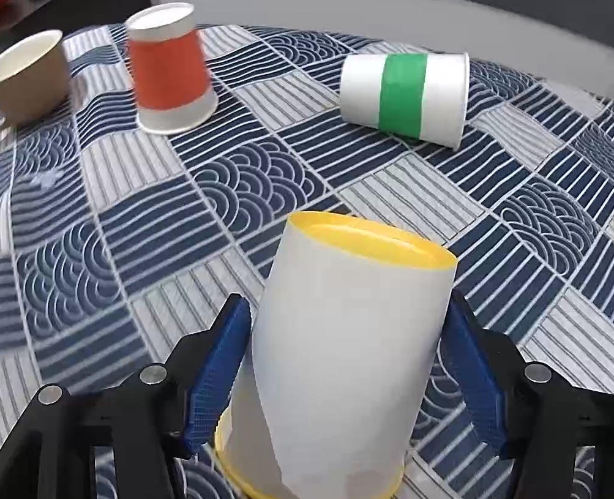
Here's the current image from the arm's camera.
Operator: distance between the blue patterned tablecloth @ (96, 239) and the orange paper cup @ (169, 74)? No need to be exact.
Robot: In the real scene, the blue patterned tablecloth @ (96, 239) and the orange paper cup @ (169, 74) are separated by 0.13 m, point to point.
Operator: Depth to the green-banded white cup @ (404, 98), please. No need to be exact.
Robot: The depth of the green-banded white cup @ (404, 98) is 0.24 m.
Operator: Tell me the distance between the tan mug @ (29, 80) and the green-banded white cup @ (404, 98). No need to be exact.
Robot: The tan mug @ (29, 80) and the green-banded white cup @ (404, 98) are 0.33 m apart.
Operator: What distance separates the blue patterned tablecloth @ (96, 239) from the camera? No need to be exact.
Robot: From where the picture was taken, the blue patterned tablecloth @ (96, 239) is about 0.22 m away.
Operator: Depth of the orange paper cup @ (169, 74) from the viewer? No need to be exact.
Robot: The orange paper cup @ (169, 74) has a depth from the camera of 0.25 m.
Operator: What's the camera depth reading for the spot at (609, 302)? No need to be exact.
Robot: The camera's distance to the spot at (609, 302) comes out to 0.19 m.
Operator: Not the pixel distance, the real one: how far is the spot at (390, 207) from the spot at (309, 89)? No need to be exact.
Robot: Going straight from the spot at (390, 207) to the spot at (309, 89) covers 0.15 m.
